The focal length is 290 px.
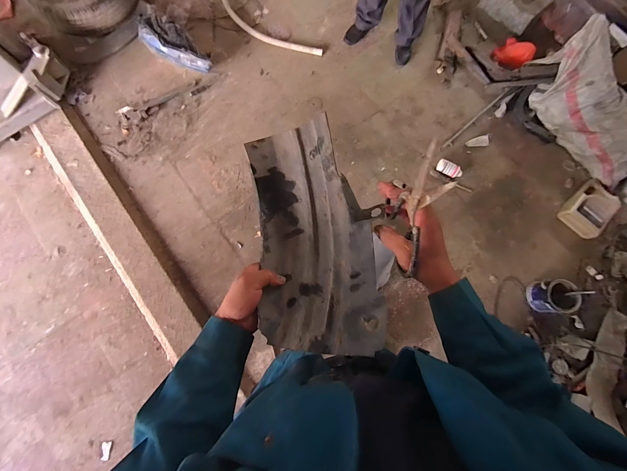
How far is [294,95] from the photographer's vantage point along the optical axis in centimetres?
175.4

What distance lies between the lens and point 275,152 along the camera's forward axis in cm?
54.1

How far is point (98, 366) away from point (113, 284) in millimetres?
406

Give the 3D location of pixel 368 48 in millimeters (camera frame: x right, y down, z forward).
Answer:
(352, -1184, 1827)

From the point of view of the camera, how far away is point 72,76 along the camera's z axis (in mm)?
1741

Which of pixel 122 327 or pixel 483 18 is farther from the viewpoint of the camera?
pixel 483 18

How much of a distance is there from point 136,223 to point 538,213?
2192 millimetres

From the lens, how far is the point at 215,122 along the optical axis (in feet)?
5.83

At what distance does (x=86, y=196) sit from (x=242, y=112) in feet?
3.18

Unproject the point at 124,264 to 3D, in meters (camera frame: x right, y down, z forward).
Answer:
(-0.993, 0.152, 1.516)

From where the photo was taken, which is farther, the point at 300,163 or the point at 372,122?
the point at 372,122

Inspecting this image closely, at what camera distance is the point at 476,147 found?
1664 mm

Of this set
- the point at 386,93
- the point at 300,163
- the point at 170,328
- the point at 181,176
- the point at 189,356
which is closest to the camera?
the point at 189,356

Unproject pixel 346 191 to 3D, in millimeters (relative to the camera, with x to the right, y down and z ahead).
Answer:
(56, -73, 480)

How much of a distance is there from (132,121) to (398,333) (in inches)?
76.40

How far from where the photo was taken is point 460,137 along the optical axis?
163.2 cm

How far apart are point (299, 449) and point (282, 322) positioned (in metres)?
0.21

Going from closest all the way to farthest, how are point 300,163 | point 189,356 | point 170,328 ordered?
point 189,356
point 300,163
point 170,328

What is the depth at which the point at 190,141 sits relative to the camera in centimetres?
172.5

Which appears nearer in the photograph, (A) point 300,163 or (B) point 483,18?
(A) point 300,163

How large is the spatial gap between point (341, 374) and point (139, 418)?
0.28 m

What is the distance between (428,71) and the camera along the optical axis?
179.6 centimetres

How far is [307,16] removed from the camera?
1899 millimetres
